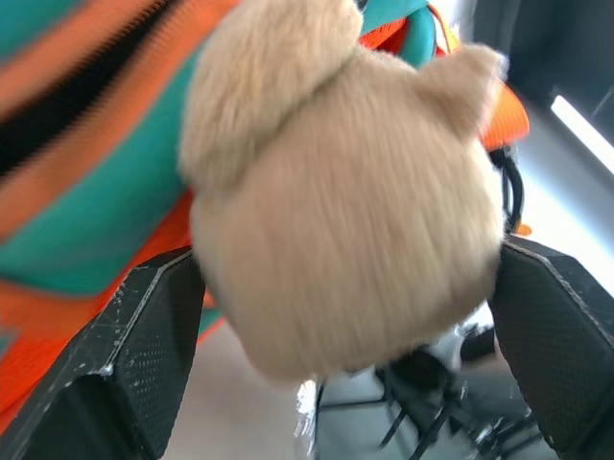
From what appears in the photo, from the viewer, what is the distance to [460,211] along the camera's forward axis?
73 millimetres

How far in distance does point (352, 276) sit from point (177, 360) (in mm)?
40

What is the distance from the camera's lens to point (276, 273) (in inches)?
2.85

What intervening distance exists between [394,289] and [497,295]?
0.03 m

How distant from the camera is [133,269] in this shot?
7.7 cm

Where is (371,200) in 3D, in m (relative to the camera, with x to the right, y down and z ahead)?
(0.012, -0.006, 0.069)

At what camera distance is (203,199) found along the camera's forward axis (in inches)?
3.19

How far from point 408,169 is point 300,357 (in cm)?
4.3

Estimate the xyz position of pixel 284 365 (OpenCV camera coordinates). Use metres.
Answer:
(-0.005, 0.029, 0.082)

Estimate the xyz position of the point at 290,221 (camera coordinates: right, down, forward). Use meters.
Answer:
(-0.003, -0.002, 0.071)

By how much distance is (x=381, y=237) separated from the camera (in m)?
0.07

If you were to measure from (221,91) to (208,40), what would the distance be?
0.064 ft

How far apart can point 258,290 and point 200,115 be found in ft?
0.12

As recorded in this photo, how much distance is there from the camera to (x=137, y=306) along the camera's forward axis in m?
0.07

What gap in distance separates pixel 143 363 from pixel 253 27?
0.07 meters

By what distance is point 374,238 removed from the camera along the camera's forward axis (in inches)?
2.72

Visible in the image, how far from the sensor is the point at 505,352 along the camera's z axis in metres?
0.09

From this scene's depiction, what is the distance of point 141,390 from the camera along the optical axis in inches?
2.49
